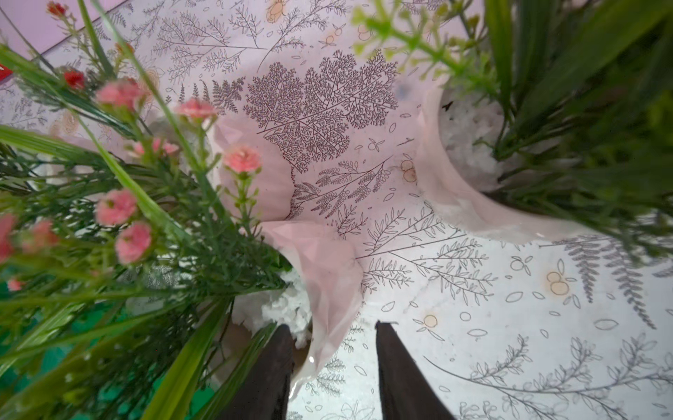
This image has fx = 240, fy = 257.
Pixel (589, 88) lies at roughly 6 centimeters from the camera.
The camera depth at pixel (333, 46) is 20 centimeters.
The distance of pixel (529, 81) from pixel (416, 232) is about 12 centimeters.
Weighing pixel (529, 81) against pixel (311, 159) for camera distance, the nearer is pixel (529, 81).
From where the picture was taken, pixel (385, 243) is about 18 centimeters away.
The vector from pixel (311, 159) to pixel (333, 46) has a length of 9 centimeters.
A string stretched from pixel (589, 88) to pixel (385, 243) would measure 13 centimeters.
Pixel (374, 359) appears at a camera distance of 18 centimeters.
